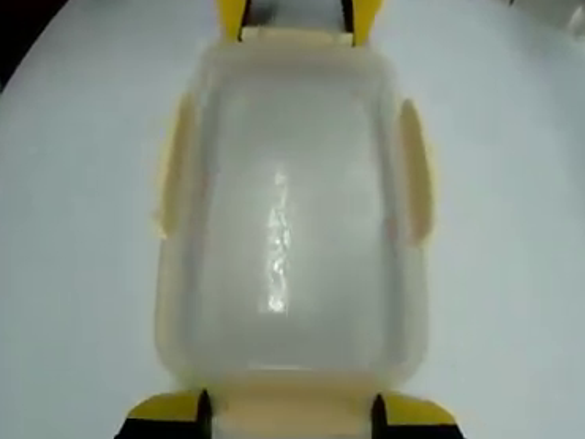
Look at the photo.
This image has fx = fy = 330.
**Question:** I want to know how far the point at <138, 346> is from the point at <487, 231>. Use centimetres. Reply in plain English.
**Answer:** Straight-line distance, the point at <138, 346> to the point at <487, 231>: 19.5 centimetres.

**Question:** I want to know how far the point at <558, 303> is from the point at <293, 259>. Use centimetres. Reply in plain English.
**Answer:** Straight-line distance, the point at <558, 303> to the point at <293, 259>: 16.7 centimetres.

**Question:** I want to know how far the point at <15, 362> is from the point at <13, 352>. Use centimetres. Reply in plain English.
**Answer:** Straight-line distance, the point at <15, 362> to the point at <13, 352>: 0.6 centimetres.

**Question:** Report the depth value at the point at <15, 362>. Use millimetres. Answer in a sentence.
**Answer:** The estimated depth of the point at <15, 362> from the camera is 130 millimetres.

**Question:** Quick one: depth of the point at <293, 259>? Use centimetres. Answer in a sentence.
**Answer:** In this image, the depth of the point at <293, 259> is roughly 15.3 centimetres.

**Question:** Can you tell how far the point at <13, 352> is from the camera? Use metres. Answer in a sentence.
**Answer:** The z-distance from the camera to the point at <13, 352> is 0.132 metres.

